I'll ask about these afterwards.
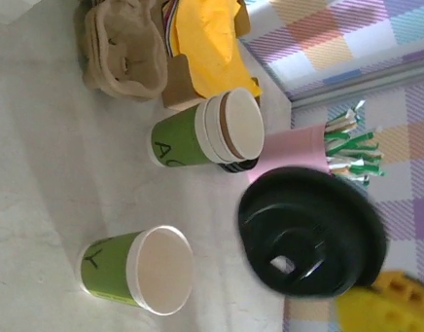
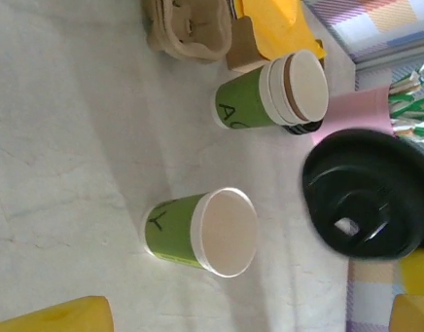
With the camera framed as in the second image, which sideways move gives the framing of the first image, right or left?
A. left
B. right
B.
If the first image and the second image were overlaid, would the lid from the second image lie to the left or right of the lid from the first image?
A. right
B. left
A.
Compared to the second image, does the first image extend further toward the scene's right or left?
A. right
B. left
A.
